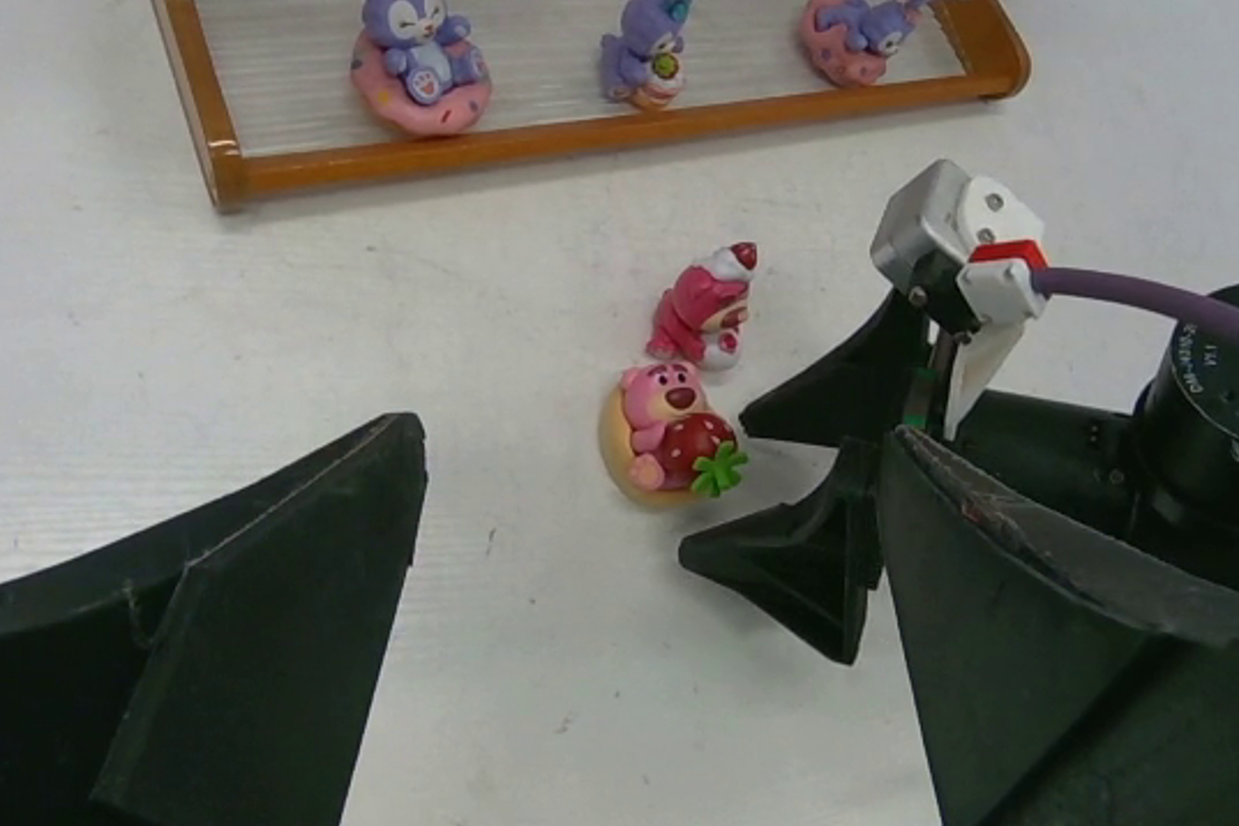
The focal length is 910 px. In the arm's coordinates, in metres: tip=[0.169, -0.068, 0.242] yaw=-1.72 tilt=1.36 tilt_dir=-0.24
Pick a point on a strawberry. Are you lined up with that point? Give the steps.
Strawberry: at (674, 430)
Going straight down, the gripper lands at: (419, 628)
Offset right in the picture ≈ 0.084 m
Offset up in the picture ≈ 0.078 m
Picture right, in the arm's axes = (cos(yaw), sin(yaw)) = (cos(-1.72), sin(-1.72)) = (-0.149, -0.989)
Picture up, in the arm's axes = (-sin(yaw), cos(yaw)) = (0.989, -0.149)
Move = offset right × picture right + offset up × picture up = 0.084 × (-0.149, -0.989) + 0.078 × (0.989, -0.149) = (0.065, -0.095) m
Goal = tip + move = (0.169, -0.068) + (0.065, -0.095) = (0.234, -0.163) m
Distance to move = √(0.065² + (-0.095)²) = 0.115 m
Lined up (within 0.02 m)? 0.115 ≥ 0.02, so no
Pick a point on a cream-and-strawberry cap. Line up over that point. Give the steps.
Cream-and-strawberry cap: at (734, 261)
Going straight down, the gripper lands at: (419, 628)
Offset right in the picture ≈ 0.103 m
Offset up in the picture ≈ 0.151 m
Picture right, in the arm's axes = (cos(yaw), sin(yaw)) = (cos(-1.72), sin(-1.72)) = (-0.149, -0.989)
Picture up, in the arm's axes = (-sin(yaw), cos(yaw)) = (0.989, -0.149)
Move = offset right × picture right + offset up × picture up = 0.103 × (-0.149, -0.989) + 0.151 × (0.989, -0.149) = (0.134, -0.124) m
Goal = tip + move = (0.169, -0.068) + (0.134, -0.124) = (0.303, -0.192) m
Distance to move = √(0.134² + (-0.124)²) = 0.183 m
Lined up to begin with (within 0.02 m)? 0.183 ≥ 0.02, so no
